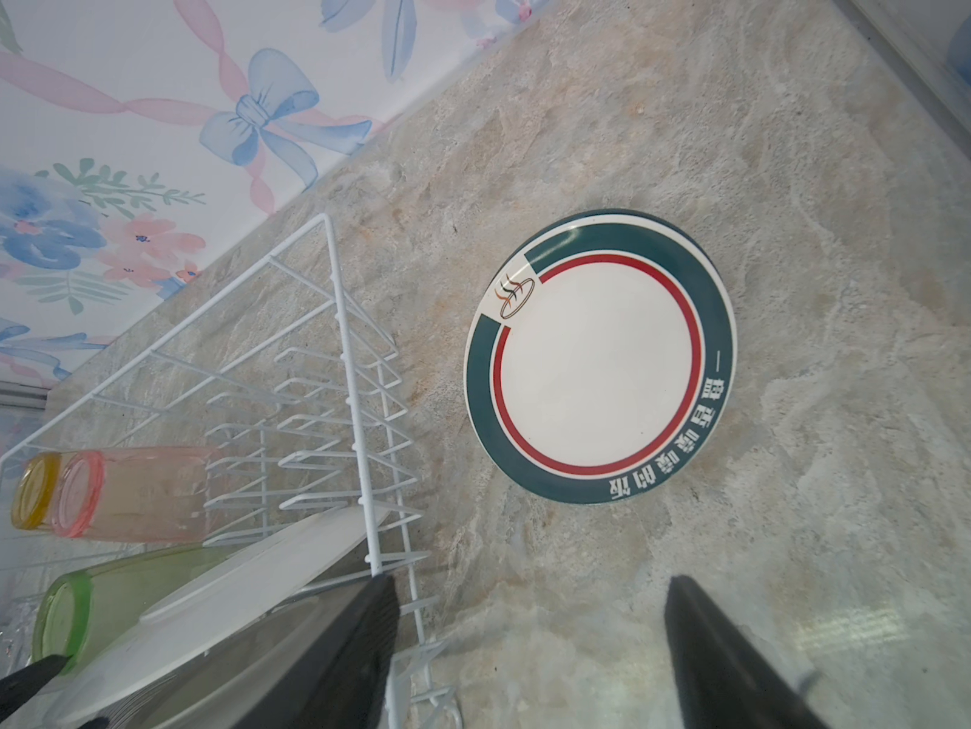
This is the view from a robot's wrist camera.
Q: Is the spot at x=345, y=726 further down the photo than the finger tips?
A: Yes.
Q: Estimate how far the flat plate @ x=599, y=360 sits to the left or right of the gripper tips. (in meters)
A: The horizontal offset in the image from the tool tip to the flat plate @ x=599, y=360 is 0.049m to the right.
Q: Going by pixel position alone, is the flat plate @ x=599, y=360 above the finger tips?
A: Yes.
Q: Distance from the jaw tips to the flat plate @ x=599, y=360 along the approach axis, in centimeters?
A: Looking down the gripper's axis, the fingertips are behind the flat plate @ x=599, y=360 by 18.3cm.
